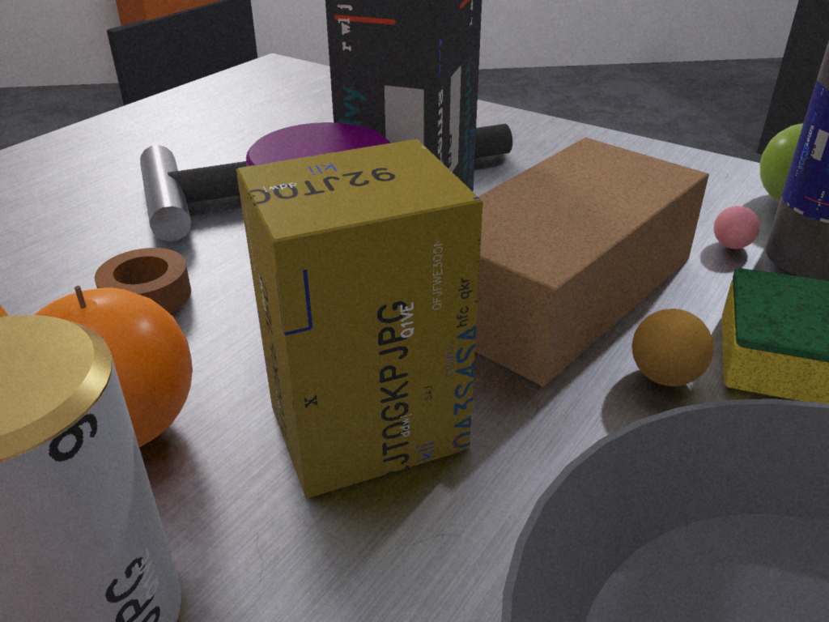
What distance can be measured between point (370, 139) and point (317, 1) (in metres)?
2.710

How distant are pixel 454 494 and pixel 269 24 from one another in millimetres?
2893

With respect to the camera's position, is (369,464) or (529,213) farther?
(529,213)

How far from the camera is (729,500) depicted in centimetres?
32.0

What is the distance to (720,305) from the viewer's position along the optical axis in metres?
0.454

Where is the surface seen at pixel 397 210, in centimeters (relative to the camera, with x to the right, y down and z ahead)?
(-0.6, -3.7, 27.5)

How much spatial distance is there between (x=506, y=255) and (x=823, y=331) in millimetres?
162

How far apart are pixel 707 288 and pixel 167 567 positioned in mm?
352

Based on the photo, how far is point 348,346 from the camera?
0.295 metres

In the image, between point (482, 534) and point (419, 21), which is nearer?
point (482, 534)

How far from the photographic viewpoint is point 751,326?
38.0cm

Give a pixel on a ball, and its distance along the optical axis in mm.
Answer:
(737, 227), 490 mm

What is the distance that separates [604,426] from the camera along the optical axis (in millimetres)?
370

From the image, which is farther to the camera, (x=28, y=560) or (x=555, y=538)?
(x=555, y=538)

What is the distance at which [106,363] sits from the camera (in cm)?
22.3

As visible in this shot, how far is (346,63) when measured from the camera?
16.94 inches

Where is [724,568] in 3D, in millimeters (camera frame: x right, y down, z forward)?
(122, 102, 298)

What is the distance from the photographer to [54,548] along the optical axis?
0.709 feet
